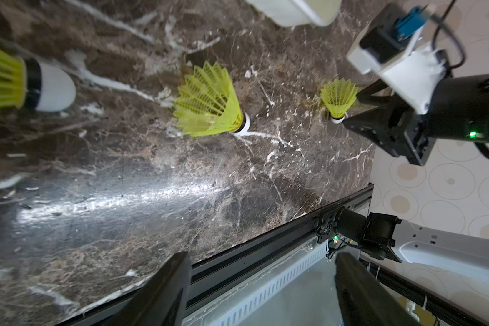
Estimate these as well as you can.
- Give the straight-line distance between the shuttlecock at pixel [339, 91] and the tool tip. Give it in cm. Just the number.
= 34.6
